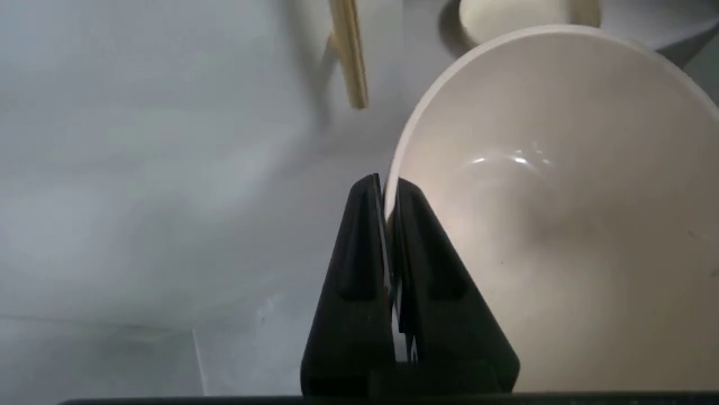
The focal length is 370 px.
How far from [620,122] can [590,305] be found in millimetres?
76

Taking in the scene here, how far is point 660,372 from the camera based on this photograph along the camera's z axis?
124 millimetres

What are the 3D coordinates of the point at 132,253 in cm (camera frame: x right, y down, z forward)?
(-20.2, 4.2, 32.5)

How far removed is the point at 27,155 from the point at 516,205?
0.818ft

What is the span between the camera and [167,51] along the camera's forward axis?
0.167 metres

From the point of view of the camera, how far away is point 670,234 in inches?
5.49

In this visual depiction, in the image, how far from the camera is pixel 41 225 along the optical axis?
24.6 centimetres

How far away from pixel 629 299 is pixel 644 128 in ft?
0.222

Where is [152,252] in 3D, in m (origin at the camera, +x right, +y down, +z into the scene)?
(-0.190, 0.043, 0.337)

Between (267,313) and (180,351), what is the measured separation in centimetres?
16.4

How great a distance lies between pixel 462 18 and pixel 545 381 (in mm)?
395

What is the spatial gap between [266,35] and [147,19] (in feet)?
0.170

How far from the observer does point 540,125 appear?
156mm

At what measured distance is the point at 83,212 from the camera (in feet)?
0.819

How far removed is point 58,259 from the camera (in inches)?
11.42

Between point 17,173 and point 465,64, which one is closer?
point 465,64

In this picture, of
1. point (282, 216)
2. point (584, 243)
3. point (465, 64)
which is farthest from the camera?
point (282, 216)

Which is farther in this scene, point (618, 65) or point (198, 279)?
point (198, 279)

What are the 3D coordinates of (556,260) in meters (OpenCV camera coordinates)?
(0.089, 0.024, 0.161)

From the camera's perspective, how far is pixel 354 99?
20.5cm

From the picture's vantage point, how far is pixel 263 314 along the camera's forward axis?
2.265 feet

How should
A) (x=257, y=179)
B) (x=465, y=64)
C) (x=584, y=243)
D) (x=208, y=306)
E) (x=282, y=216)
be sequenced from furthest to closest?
(x=208, y=306) > (x=282, y=216) > (x=257, y=179) > (x=584, y=243) > (x=465, y=64)

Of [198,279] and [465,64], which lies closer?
[465,64]
